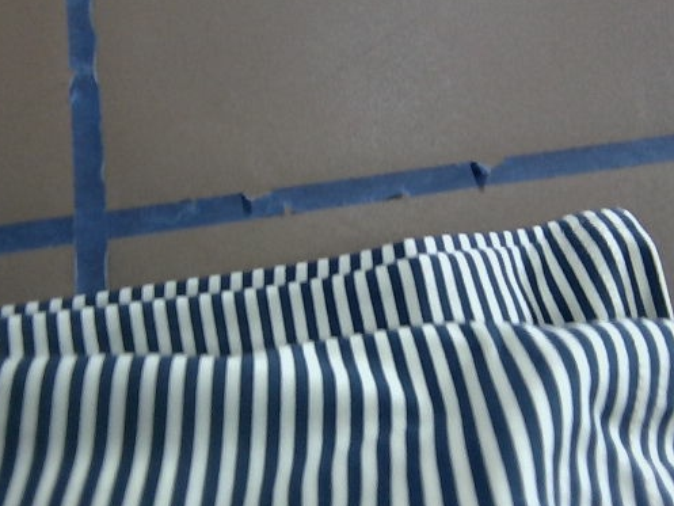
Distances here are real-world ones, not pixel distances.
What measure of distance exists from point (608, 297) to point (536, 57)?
100 mm

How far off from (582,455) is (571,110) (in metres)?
0.12

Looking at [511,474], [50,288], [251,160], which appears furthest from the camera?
[251,160]

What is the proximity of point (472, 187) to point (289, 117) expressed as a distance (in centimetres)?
6.7

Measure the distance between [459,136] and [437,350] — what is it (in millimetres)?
88

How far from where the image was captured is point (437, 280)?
0.596ft

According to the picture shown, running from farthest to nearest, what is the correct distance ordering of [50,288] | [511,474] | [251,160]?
1. [251,160]
2. [50,288]
3. [511,474]

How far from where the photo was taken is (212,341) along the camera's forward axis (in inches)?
6.81

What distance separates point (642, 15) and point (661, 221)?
9.1 cm

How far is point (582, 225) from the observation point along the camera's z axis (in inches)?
7.68

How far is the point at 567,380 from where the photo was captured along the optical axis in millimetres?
153

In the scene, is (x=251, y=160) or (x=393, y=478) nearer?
(x=393, y=478)

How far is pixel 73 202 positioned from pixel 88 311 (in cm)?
4.3

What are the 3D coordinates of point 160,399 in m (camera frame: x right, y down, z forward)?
(-0.044, 0.036, 0.155)

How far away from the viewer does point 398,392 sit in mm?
157

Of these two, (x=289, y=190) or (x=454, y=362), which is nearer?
(x=454, y=362)

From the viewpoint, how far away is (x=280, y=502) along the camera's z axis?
0.483 ft

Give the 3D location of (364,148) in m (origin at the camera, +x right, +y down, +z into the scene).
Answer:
(0.009, -0.035, 0.213)

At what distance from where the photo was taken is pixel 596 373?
0.518 ft

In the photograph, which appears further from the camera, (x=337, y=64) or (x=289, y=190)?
(x=337, y=64)

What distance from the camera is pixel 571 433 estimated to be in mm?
153

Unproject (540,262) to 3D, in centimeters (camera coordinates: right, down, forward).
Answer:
(6.2, 0.3, 19.2)

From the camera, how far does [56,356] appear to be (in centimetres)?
16.9
